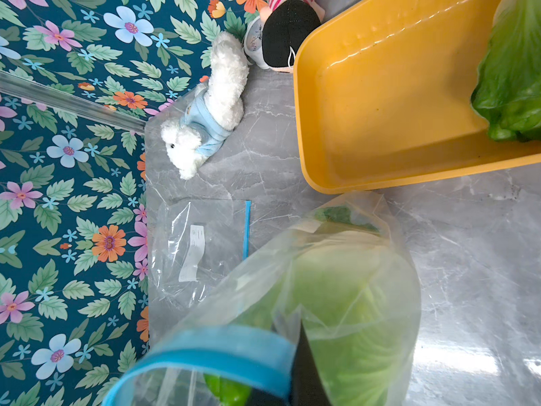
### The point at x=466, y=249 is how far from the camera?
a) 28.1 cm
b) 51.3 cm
a

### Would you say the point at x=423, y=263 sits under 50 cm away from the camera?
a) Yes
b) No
a

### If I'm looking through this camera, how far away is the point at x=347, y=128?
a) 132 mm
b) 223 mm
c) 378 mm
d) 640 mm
c

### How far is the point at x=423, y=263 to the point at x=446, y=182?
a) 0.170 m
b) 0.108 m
b

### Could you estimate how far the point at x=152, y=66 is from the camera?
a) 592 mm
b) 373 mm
a

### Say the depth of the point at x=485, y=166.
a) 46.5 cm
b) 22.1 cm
b

